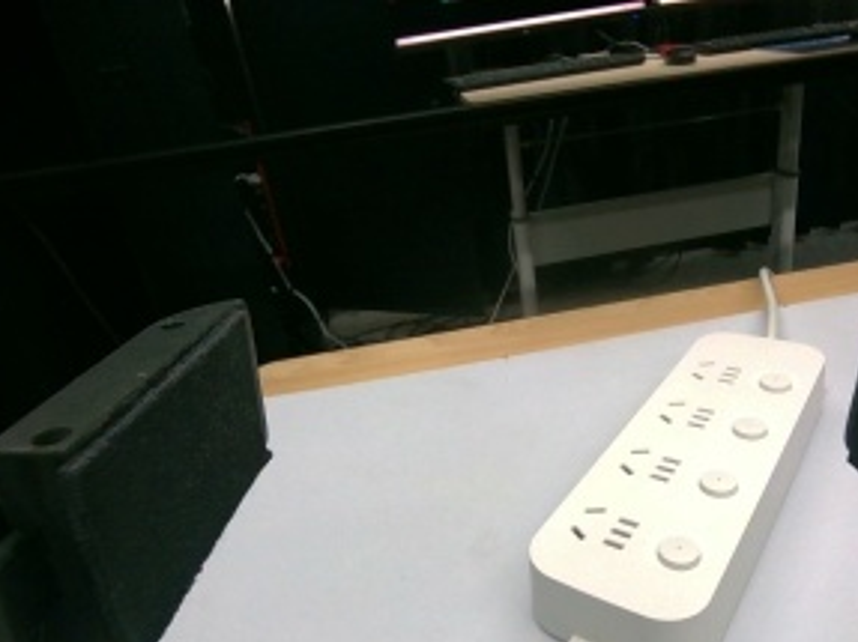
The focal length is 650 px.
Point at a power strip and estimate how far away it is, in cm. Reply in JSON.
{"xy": [689, 494], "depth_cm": 25.7}
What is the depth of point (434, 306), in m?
2.12
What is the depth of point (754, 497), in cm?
25.1
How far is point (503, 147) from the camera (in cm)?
200.2
